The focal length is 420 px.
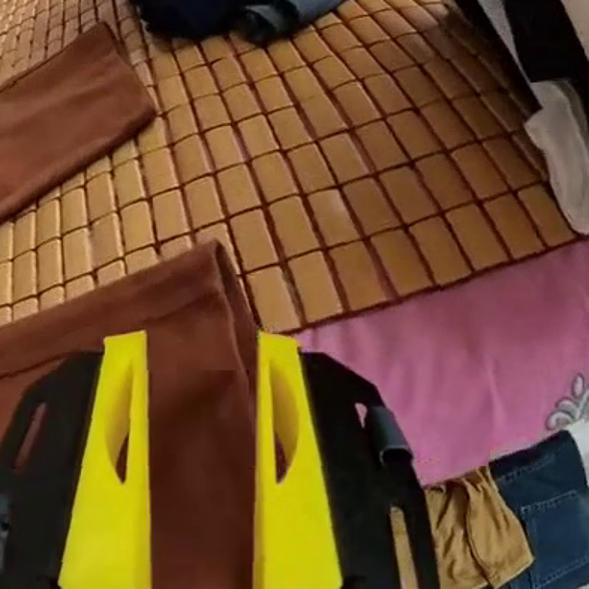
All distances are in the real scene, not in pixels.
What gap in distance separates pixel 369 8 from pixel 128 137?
219mm

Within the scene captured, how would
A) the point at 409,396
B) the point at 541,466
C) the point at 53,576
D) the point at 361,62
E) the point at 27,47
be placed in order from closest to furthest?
the point at 53,576
the point at 409,396
the point at 361,62
the point at 27,47
the point at 541,466

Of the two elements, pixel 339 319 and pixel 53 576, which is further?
pixel 339 319

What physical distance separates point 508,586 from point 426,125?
56.7 cm

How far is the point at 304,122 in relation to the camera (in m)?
0.263

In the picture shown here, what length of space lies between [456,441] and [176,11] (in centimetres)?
35.4

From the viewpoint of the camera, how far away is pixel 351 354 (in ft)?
0.667

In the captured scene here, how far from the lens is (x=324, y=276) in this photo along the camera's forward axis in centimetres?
21.7

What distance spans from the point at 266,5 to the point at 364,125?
0.139m

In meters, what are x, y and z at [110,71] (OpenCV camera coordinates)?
(-0.148, -0.196, 0.309)

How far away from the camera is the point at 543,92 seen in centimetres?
20.1

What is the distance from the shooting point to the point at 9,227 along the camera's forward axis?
265 millimetres

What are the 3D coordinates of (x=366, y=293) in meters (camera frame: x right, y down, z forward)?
(0.036, -0.001, 0.211)

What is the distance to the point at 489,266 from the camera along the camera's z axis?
208 mm

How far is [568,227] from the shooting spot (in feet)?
0.686

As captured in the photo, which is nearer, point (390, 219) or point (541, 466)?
point (390, 219)

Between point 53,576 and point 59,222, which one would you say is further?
point 59,222

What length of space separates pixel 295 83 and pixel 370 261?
14.8 centimetres

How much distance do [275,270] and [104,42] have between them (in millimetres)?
302

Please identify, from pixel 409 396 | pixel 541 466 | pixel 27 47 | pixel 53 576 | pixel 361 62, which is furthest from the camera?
pixel 541 466

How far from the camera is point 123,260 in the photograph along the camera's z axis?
0.784 ft

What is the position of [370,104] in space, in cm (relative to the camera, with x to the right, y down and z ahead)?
(5.2, -12.1, 25.8)

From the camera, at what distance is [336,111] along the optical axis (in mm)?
260
